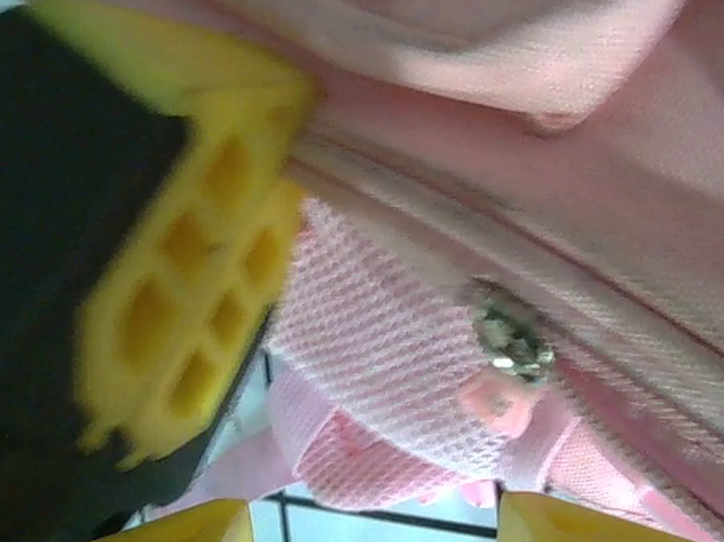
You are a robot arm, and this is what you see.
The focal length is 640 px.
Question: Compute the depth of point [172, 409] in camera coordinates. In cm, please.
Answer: I'd say 8.7 cm.

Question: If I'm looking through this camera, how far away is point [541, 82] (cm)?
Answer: Looks like 9.7 cm.

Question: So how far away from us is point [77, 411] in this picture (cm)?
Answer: Around 6.9 cm.

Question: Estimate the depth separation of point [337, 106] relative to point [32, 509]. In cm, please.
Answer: By about 4.3 cm.

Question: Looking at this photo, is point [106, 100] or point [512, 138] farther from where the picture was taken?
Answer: It would be point [512, 138].

